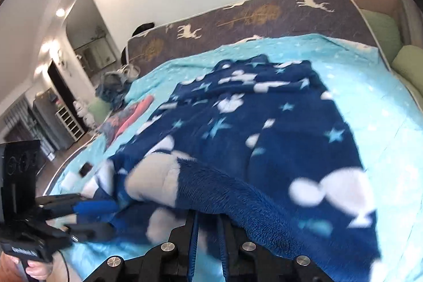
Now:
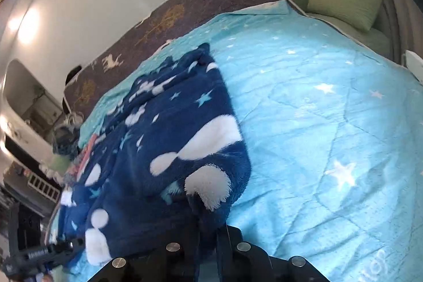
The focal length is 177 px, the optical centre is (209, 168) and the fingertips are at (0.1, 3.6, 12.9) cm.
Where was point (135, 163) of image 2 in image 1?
[249, 167]
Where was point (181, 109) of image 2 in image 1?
[305, 131]
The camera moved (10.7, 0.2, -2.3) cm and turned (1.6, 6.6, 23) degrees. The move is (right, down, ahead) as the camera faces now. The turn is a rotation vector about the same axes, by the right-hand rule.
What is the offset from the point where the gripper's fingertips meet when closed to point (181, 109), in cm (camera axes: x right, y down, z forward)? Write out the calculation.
In image 1: (305, 131)
Lens distortion: too large to triangulate
Depth by eye ≈ 22.1 cm
Right of the camera ≈ -3.7 cm
Down from the camera ≈ -7.7 cm
Offset = (right, down, depth) − fingertips = (-3.7, -7.7, 22.1) − (0.1, 3.6, 12.9) = (-3.8, -11.3, 9.2) cm
Between the fingers? no
